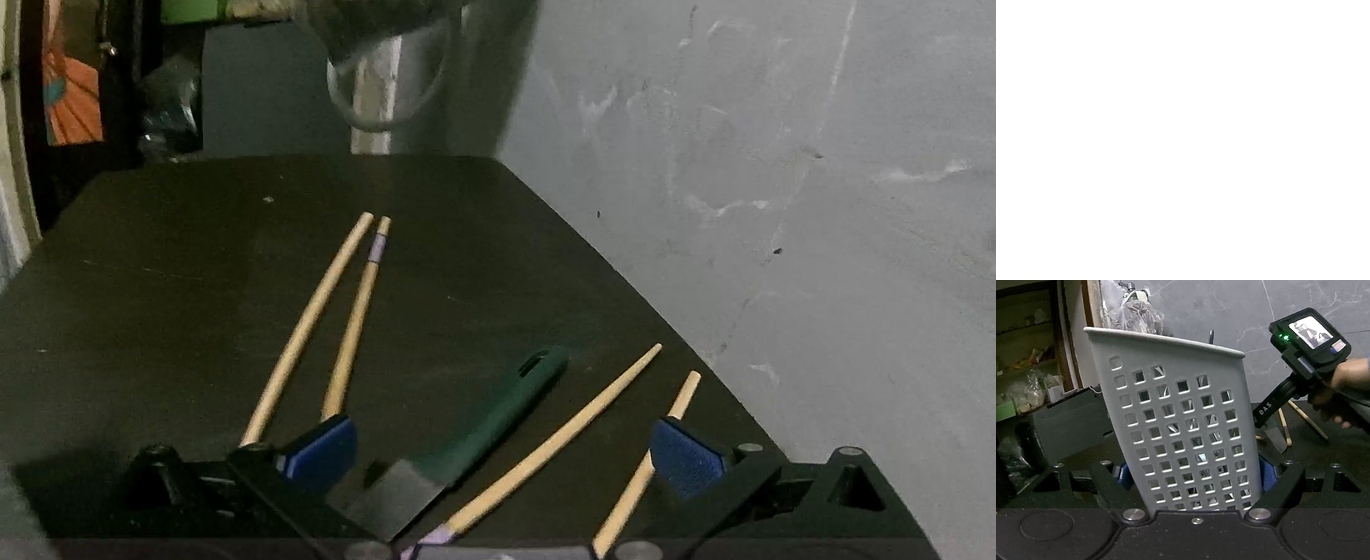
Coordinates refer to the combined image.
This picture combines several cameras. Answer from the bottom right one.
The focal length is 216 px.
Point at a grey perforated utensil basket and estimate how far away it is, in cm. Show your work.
Location: (1177, 421)
Edges: (1113, 427), (1251, 408)
Apparent span = √((1251 - 1113)² + (427 - 408)²) = 139 px
Real span ≈ 6.3 cm
Distance from the camera = focal length × real span / apparent span = 216 × 6.3 / 139 = 9.8 cm
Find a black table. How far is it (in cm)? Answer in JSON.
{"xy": [1361, 461], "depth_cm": 18.6}
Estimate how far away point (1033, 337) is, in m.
1.479
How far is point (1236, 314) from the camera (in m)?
0.538
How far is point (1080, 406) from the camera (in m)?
1.058
